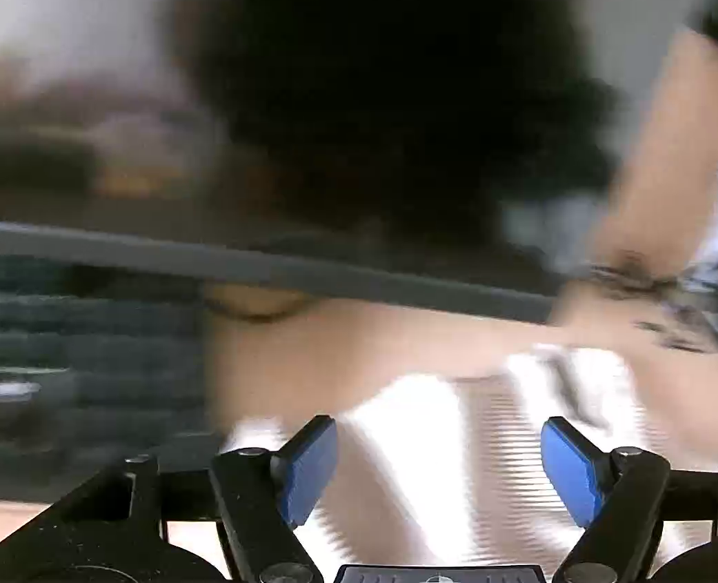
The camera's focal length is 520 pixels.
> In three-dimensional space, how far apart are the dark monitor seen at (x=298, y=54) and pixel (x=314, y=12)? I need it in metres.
Straight line: 0.018 m.
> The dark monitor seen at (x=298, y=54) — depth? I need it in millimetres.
Approximately 182 mm.
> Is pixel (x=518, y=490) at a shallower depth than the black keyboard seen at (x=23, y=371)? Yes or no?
no
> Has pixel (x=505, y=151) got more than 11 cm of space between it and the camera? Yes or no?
yes
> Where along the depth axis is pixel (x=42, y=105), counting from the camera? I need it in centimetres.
That's 17.1 cm.
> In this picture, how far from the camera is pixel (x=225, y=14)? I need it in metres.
It's about 0.168 m away.
